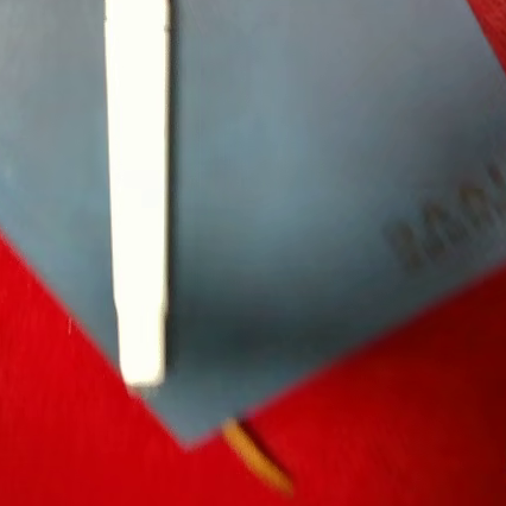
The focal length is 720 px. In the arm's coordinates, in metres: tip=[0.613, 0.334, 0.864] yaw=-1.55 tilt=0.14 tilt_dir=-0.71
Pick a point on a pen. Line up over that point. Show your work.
Pen: at (138, 198)
Going straight down, the gripper lands at: (164, 247)
Gap right in the image ≈ -0.008 m
Gap up in the image ≈ 0.015 m
Image right, in the arm's axes = (cos(yaw), sin(yaw)) = (cos(-1.55), sin(-1.55)) = (0.021, -1.000)
Image up, in the arm's axes = (-sin(yaw), cos(yaw)) = (1.000, 0.021)
Move = gap right × image right + gap up × image up = -0.008 × (0.021, -1.000) + 0.015 × (1.000, 0.021) = (0.015, 0.008) m
Target = tip + move = (0.613, 0.334) + (0.015, 0.008) = (0.628, 0.342) m
Length of the move = √(0.015² + 0.008²) = 0.017 m
Lined up already (within 0.02 m)? 0.017 < 0.02, so yes
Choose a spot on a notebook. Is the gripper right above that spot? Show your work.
Notebook: at (322, 139)
Going straight down, the gripper lands at: (164, 247)
Gap right in the image ≈ 0.050 m
Gap up in the image ≈ 0.031 m
Image right, in the arm's axes = (cos(yaw), sin(yaw)) = (cos(-1.55), sin(-1.55)) = (0.021, -1.000)
Image up, in the arm's axes = (-sin(yaw), cos(yaw)) = (1.000, 0.021)
Move = gap right × image right + gap up × image up = 0.050 × (0.021, -1.000) + 0.031 × (1.000, 0.021) = (0.032, -0.049) m
Target = tip + move = (0.613, 0.334) + (0.032, -0.049) = (0.645, 0.285) m
Length of the move = √(0.032² + (-0.049)²) = 0.059 m
Lined up (within 0.02 m)? 0.059 ≥ 0.02, so no
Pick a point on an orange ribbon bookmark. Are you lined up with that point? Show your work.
Orange ribbon bookmark: at (257, 457)
Going straight down, the gripper lands at: (164, 247)
Gap right in the image ≈ 0.034 m
Gap up in the image ≈ -0.089 m
Image right, in the arm's axes = (cos(yaw), sin(yaw)) = (cos(-1.55), sin(-1.55)) = (0.021, -1.000)
Image up, in the arm's axes = (-sin(yaw), cos(yaw)) = (1.000, 0.021)
Move = gap right × image right + gap up × image up = 0.034 × (0.021, -1.000) + (-0.089) × (1.000, 0.021) = (-0.088, -0.036) m
Target = tip + move = (0.613, 0.334) + (-0.088, -0.036) = (0.525, 0.298) m
Length of the move = √((-0.088)² + (-0.036)²) = 0.095 m
Lined up (within 0.02 m)? 0.095 ≥ 0.02, so no
